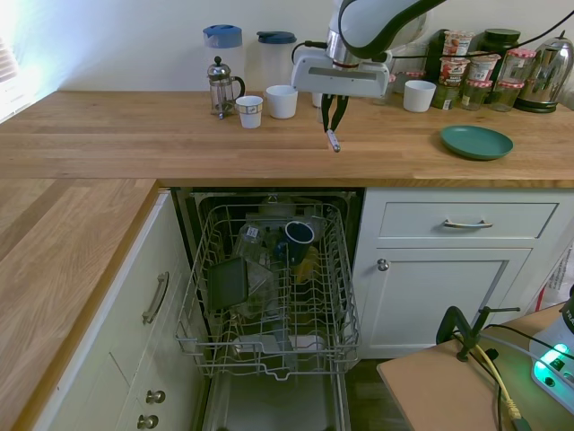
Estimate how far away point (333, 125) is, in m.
0.813
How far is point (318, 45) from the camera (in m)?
0.693
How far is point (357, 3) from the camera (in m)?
0.517
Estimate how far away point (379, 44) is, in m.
0.535
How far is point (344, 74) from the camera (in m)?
0.726
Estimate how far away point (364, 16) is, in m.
0.516
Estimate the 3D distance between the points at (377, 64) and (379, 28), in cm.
19.4
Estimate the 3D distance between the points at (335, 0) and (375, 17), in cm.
15.8
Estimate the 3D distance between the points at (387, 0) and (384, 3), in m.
0.006
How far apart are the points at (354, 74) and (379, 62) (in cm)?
5.5
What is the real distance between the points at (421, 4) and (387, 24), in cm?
5.0
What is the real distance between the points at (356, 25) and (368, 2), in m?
0.033
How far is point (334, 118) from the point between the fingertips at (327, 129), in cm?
3.8
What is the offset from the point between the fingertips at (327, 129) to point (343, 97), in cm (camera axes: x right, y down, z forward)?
2.5, -5.3, -6.8
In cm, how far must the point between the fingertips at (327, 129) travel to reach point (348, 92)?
10.7
